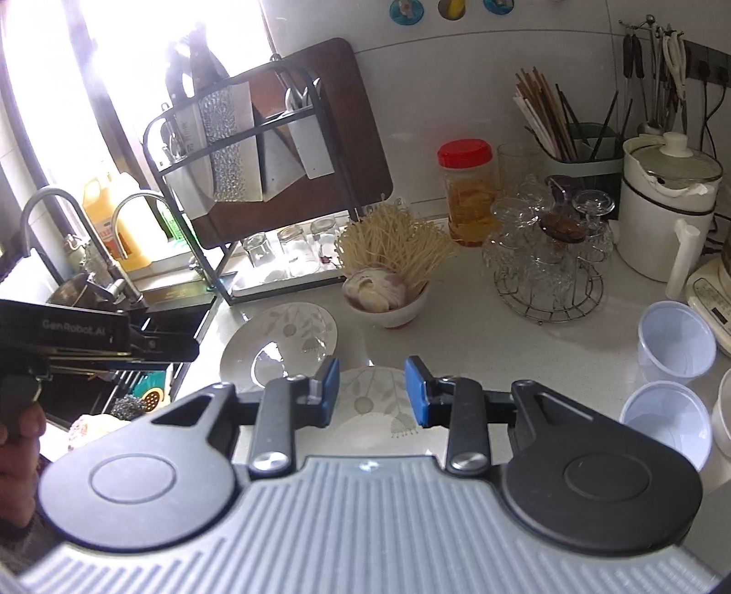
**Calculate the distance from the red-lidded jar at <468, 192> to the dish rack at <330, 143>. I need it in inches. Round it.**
around 9 inches

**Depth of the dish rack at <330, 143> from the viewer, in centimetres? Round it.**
around 43 centimetres

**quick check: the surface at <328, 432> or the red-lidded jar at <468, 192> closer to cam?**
the surface at <328, 432>

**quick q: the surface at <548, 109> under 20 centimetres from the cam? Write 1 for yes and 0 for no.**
0

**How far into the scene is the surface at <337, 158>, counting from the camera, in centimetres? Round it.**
around 45 centimetres

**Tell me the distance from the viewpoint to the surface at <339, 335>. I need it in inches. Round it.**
around 19 inches

